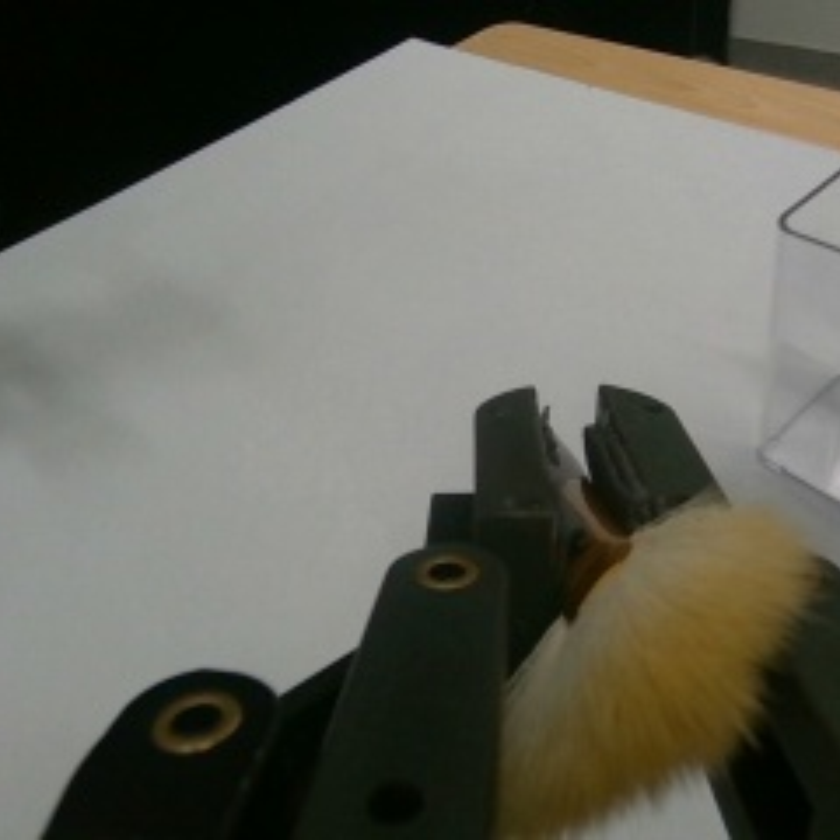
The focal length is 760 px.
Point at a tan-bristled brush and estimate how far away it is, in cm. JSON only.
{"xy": [638, 684], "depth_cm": 6.7}
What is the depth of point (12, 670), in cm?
27.8
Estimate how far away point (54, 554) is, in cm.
31.2
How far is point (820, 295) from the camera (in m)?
0.212
